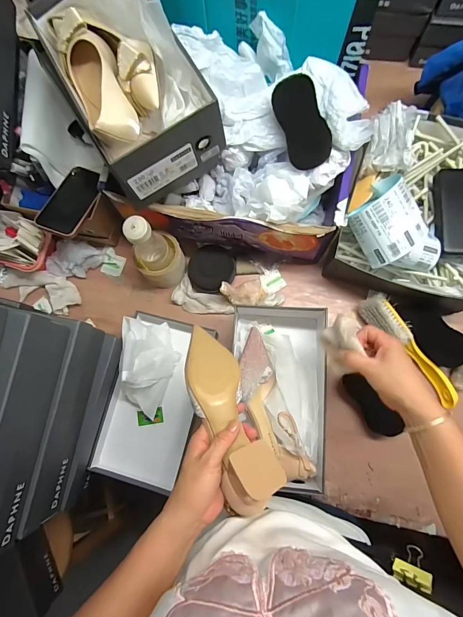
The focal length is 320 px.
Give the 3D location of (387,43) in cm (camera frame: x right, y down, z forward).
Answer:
(32.0, -54.5, 71.6)

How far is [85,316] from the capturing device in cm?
65.4

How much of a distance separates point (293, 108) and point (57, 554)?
0.931 meters

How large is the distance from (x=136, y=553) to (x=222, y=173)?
22.24 inches

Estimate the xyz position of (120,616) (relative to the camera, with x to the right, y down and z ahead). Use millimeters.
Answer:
(-106, 295, 291)

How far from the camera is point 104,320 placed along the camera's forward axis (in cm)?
65.9

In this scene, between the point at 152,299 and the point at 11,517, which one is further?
the point at 152,299

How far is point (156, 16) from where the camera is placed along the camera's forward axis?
391 millimetres

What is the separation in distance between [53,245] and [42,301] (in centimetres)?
12.1

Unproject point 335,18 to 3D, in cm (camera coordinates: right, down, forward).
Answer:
(14.9, -41.8, 50.1)

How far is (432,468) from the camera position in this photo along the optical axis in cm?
37.1

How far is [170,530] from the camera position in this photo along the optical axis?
12.85 inches

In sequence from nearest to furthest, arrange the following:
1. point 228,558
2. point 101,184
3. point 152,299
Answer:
point 228,558
point 101,184
point 152,299

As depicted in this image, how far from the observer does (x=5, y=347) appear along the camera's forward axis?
0.373 meters

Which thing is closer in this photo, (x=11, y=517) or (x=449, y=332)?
(x=11, y=517)

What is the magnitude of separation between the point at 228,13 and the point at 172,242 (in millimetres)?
352

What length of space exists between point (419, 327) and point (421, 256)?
131mm

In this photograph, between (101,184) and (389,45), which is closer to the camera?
(101,184)

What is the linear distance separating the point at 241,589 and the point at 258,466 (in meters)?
0.110

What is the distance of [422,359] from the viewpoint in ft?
1.913

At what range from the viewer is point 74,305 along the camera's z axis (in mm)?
664

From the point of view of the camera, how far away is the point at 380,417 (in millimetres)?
574

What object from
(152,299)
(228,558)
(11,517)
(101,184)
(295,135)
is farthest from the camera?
(152,299)
